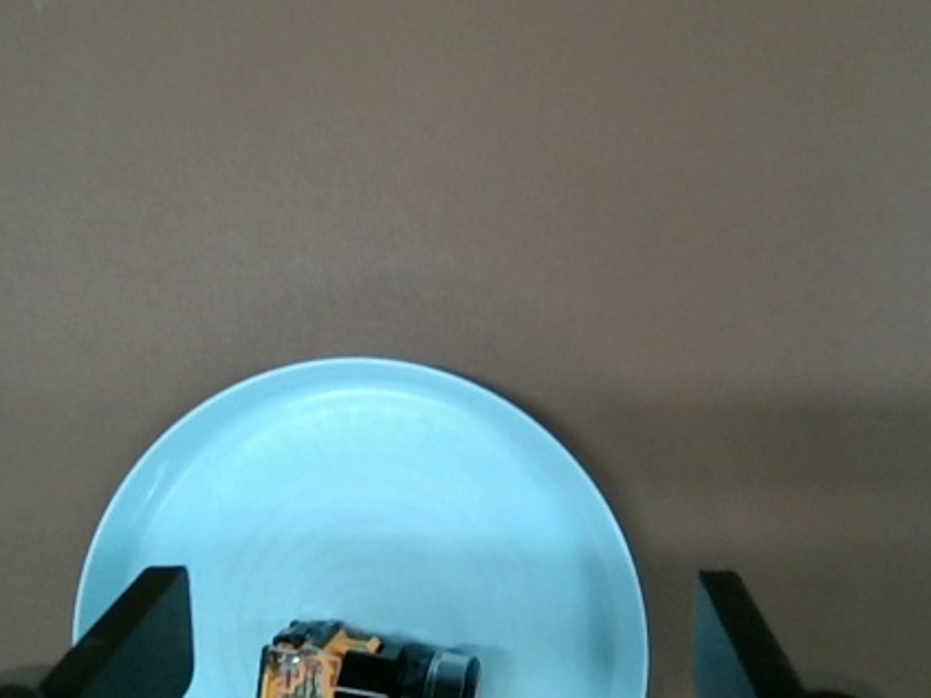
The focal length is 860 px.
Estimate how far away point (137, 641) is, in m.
0.129
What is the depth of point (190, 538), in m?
0.291
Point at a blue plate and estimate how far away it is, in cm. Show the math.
Position in the image: (373, 494)
Edge pixels: (82, 585), (637, 585)
Span in pixels = 637 - 82 = 555 px
Physical span ~ 18.2 cm
Distance = focal length * physical span / span in pixels = 860 * 18.2 / 555 = 28.2 cm
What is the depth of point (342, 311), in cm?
29.7
